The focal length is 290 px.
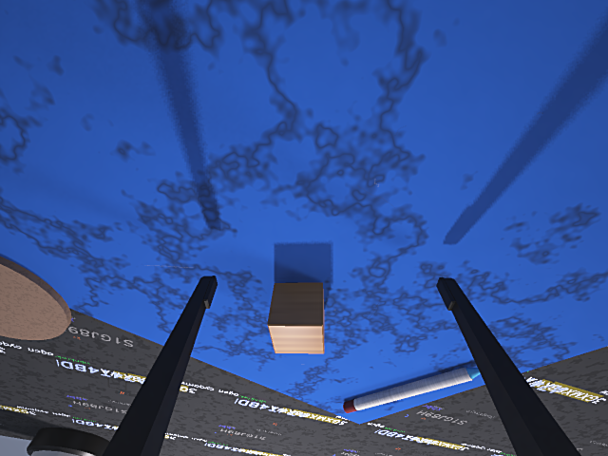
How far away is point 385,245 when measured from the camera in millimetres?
141

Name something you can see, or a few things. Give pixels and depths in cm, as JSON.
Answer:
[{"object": "block", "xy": [297, 318], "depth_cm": 14.3}, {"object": "pen", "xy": [412, 389], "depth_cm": 22.3}]

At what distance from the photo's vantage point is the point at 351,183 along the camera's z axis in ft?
0.396

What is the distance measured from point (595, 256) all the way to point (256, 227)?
16.4 centimetres

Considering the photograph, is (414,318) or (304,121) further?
(414,318)

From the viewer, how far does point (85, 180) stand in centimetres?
12.6

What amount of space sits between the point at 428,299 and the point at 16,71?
20.6 cm

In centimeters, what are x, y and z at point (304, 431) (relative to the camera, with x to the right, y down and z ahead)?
(0.1, 22.4, 31.7)

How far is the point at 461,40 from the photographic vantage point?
0.088 meters

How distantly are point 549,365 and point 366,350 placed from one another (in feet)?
0.433

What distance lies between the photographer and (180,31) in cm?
9.0

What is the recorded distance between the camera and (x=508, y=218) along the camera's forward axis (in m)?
0.128

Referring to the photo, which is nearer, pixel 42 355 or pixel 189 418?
pixel 42 355

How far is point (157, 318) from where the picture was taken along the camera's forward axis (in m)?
0.191

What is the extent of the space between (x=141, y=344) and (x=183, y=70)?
200mm

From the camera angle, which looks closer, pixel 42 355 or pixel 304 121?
pixel 304 121

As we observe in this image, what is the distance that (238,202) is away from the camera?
0.425 ft

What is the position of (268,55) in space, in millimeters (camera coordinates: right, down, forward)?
(-12, -56, 93)
